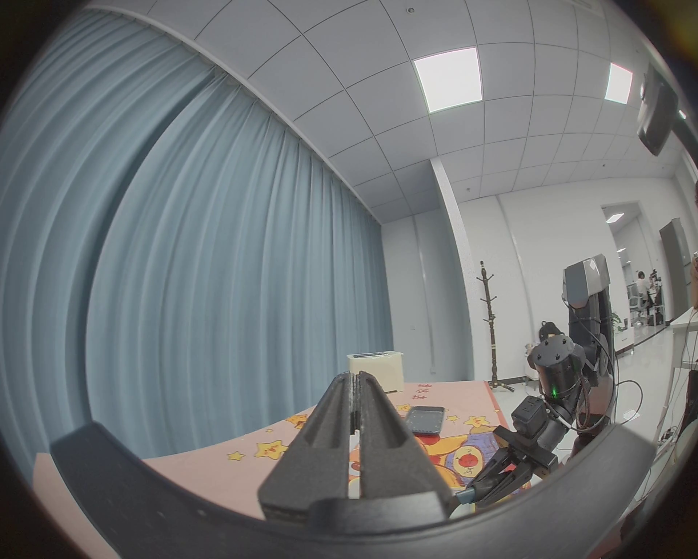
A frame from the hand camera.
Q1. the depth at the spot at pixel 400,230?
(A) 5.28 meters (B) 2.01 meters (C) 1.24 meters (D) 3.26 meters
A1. D

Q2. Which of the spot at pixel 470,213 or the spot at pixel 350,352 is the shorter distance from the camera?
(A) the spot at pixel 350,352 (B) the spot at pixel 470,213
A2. A

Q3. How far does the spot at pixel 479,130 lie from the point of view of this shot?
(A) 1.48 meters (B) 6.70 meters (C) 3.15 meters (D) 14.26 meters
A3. A

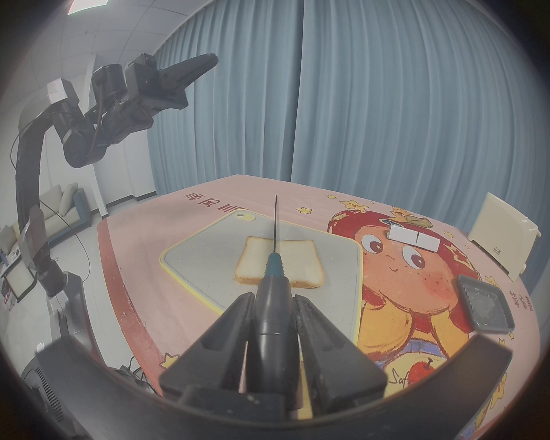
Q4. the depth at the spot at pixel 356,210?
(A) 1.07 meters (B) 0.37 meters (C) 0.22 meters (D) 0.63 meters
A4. B

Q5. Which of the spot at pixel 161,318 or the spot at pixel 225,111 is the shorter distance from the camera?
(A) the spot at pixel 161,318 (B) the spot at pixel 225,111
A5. A

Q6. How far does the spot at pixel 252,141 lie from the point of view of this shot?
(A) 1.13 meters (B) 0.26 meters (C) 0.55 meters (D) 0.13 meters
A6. A

